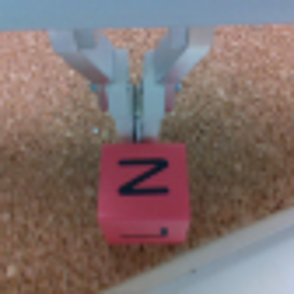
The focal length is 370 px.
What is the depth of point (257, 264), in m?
0.27
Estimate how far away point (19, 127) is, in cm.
19.7
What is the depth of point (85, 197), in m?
0.18
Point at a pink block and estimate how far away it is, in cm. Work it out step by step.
Location: (141, 197)
Opposite edges: (99, 194), (187, 194)
Apparent size = 187 − 99 = 88 px
Actual size ≈ 3.3 cm
Depth = focal length × actual size ÷ apparent size = 370 × 3.3 ÷ 88 = 13.9 cm
